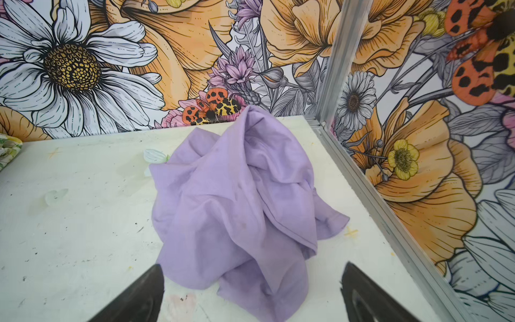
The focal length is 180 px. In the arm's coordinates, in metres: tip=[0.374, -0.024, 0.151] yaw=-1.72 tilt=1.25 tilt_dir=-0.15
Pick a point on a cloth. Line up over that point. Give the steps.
Cloth: at (236, 200)
Going straight down, the gripper lands at: (252, 319)
Gap right in the image ≈ -0.017 m
Gap up in the image ≈ 0.098 m
Image right, in the arm's axes = (cos(yaw), sin(yaw)) = (cos(-1.72), sin(-1.72)) = (-0.149, -0.989)
Image up, in the arm's axes = (-sin(yaw), cos(yaw)) = (0.989, -0.149)
Move = gap right × image right + gap up × image up = -0.017 × (-0.149, -0.989) + 0.098 × (0.989, -0.149) = (0.099, 0.002) m
Goal = tip + move = (0.374, -0.024) + (0.099, 0.002) = (0.473, -0.022) m
Length of the move = √(0.099² + 0.002²) = 0.099 m
Lined up before moving (within 0.02 m)? 0.099 ≥ 0.02, so no
